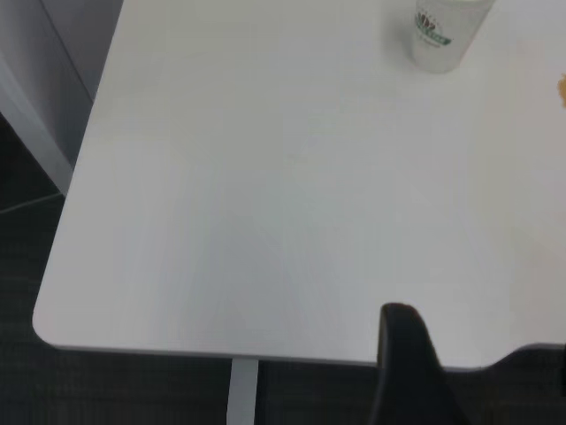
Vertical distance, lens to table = 48.6 cm
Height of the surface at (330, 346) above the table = 0.0 cm
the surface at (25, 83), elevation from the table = 5.6 cm
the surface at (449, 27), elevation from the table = 7.7 cm
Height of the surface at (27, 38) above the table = 5.7 cm
